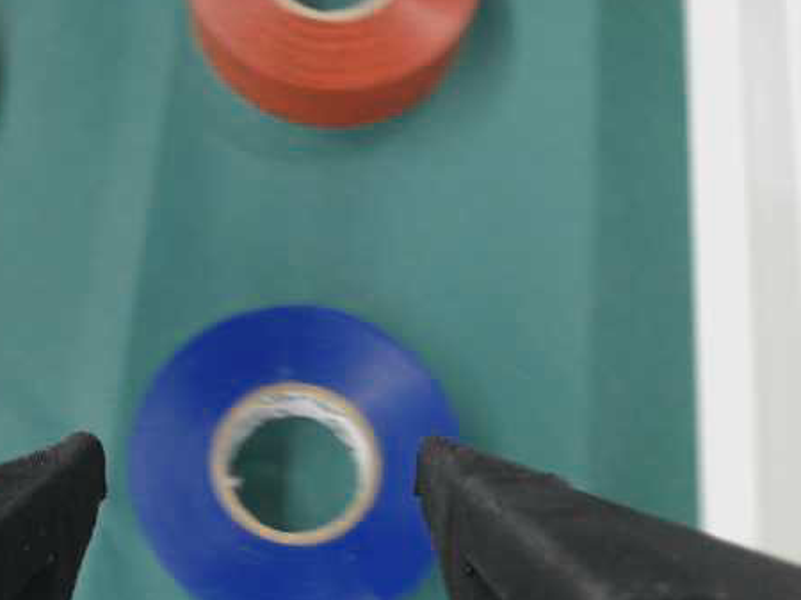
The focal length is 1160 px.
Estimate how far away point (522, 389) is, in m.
0.282
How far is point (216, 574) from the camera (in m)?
0.250
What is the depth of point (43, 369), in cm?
28.2
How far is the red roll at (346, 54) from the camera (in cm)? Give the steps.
Physical span ≈ 6.3 cm
Edge pixels: (205, 54), (453, 54)
Apparent span = 453 − 205 = 248 px
Distance = focal length × physical span ÷ apparent span = 1160 × 6.3 ÷ 248 = 29.5 cm
